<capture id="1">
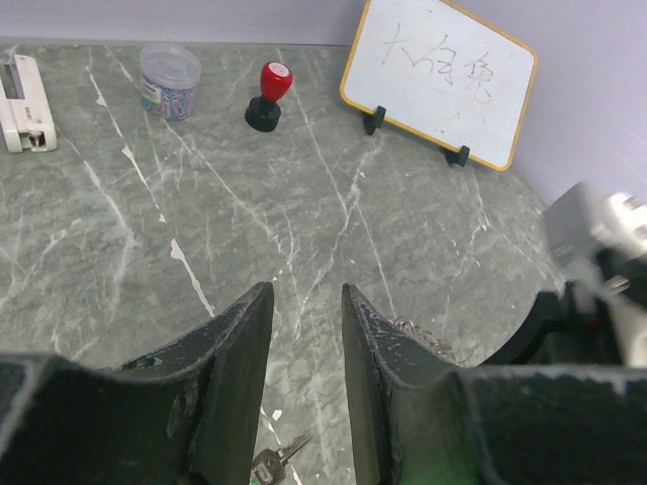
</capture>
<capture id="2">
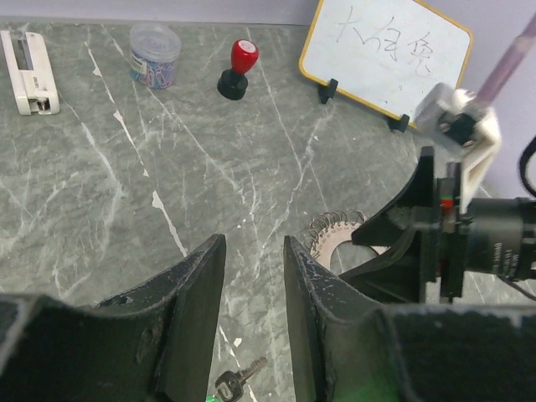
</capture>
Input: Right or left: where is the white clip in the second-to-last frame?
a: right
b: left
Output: b
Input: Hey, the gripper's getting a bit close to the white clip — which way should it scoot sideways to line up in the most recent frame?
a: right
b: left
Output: b
